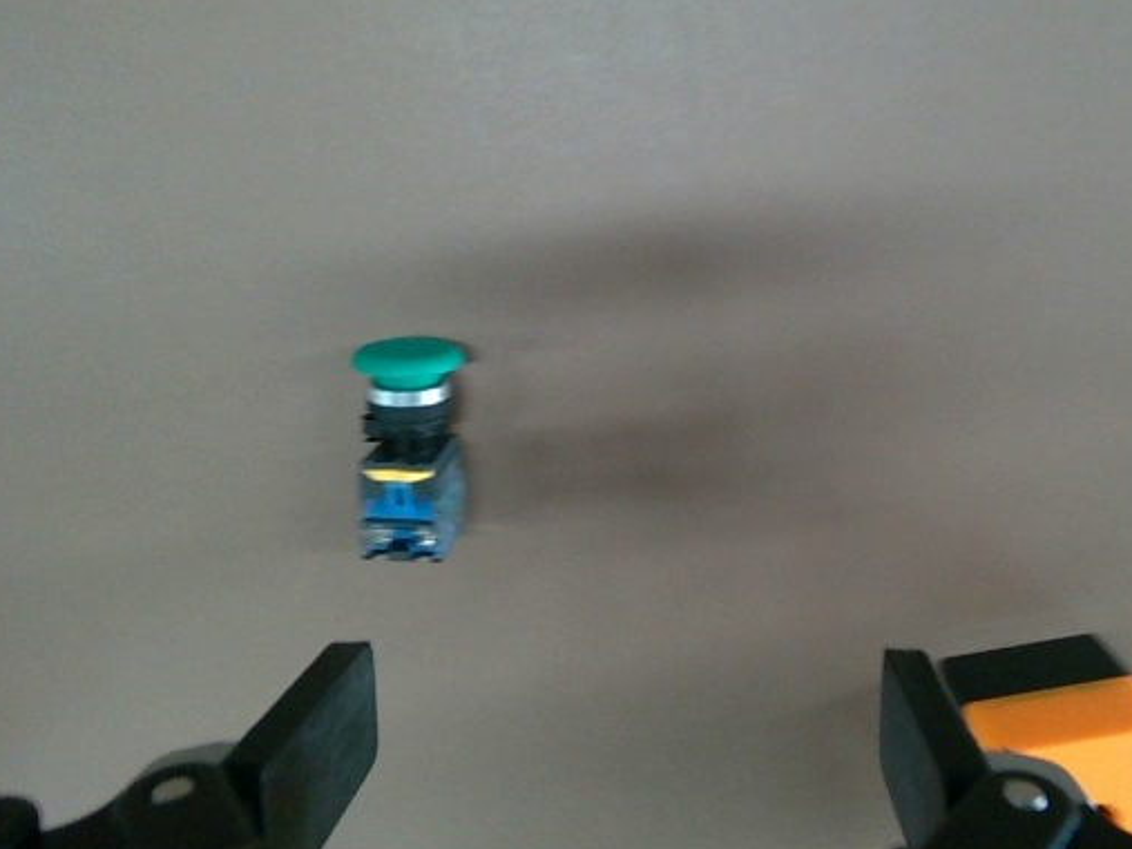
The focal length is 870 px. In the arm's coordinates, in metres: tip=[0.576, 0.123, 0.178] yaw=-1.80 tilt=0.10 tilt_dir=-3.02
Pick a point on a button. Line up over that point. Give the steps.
Button: at (411, 365)
Going straight down, the gripper lands at: (645, 412)
Offset right in the picture ≈ -0.081 m
Offset up in the picture ≈ 0.027 m
Picture right, in the arm's axes = (cos(yaw), sin(yaw)) = (cos(-1.80), sin(-1.80)) = (-0.227, -0.974)
Picture up, in the arm's axes = (-sin(yaw), cos(yaw)) = (0.974, -0.227)
Move = offset right × picture right + offset up × picture up = -0.081 × (-0.227, -0.974) + 0.027 × (0.974, -0.227) = (0.045, 0.073) m
Target = tip + move = (0.576, 0.123) + (0.045, 0.073) = (0.621, 0.196) m
Length of the move = √(0.045² + 0.073²) = 0.086 m
Already lined up (within 0.02 m)? 0.086 ≥ 0.02, so no
